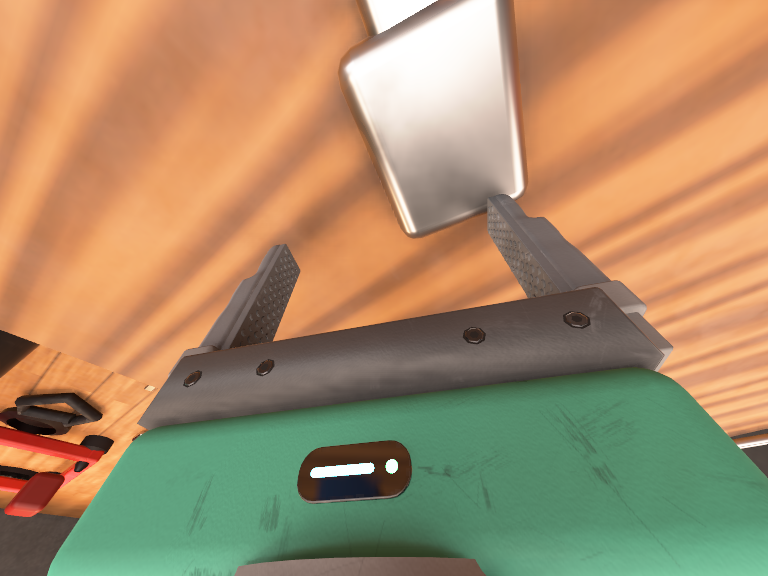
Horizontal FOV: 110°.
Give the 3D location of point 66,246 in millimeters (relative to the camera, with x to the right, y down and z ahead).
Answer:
(-198, -26, 169)

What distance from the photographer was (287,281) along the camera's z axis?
146 millimetres

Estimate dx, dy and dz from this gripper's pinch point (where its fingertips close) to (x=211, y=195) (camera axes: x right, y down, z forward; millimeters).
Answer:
(-97, -24, 1)

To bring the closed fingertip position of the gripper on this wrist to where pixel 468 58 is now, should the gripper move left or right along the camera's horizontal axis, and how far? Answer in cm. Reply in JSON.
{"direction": "right", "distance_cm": 3.1}

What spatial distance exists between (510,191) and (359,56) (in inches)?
3.46

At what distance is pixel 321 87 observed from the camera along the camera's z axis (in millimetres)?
122

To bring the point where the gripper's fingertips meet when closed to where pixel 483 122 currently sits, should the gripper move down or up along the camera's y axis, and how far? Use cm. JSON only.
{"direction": "up", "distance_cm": 4.2}

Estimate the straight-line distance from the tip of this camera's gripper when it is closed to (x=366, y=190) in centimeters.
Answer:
2.9

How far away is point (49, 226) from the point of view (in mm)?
160

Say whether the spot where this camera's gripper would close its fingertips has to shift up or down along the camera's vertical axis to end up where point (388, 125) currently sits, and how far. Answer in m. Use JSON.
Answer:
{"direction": "up", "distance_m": 0.041}

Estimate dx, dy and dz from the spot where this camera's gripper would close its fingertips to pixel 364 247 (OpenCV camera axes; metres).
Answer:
(-0.013, 0.002, 0.025)

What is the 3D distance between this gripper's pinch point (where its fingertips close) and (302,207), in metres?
0.05

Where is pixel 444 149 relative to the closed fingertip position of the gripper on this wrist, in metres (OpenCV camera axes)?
(0.026, -0.034, -0.029)

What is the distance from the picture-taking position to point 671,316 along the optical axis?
0.23 m

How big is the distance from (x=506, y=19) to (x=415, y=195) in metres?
0.07

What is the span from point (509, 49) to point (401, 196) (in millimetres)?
67

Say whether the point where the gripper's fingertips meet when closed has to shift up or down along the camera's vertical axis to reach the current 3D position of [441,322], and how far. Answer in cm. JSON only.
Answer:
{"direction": "down", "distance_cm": 3.6}

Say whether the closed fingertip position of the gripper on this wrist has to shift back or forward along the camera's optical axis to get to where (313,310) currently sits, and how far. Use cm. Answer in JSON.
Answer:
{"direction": "forward", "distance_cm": 5.9}

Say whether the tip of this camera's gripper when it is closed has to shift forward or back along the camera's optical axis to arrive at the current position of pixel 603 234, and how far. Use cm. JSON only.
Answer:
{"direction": "forward", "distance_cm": 2.4}

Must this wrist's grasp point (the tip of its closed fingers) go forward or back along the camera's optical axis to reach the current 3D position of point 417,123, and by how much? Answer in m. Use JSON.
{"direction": "back", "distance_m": 0.036}
